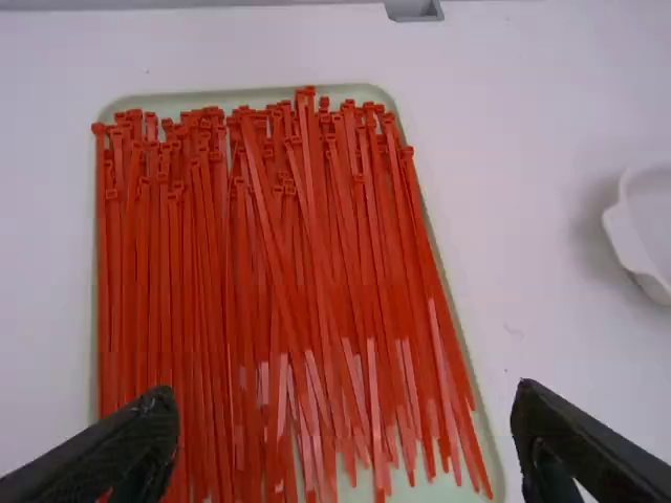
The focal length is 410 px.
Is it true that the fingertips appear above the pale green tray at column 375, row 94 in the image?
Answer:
no
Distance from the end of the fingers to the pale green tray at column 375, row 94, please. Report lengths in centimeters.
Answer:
35.5 cm
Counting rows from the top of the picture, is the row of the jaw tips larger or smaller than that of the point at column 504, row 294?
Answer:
larger
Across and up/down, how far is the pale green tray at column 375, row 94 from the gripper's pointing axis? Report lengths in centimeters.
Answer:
3.0 cm right, then 3.9 cm up
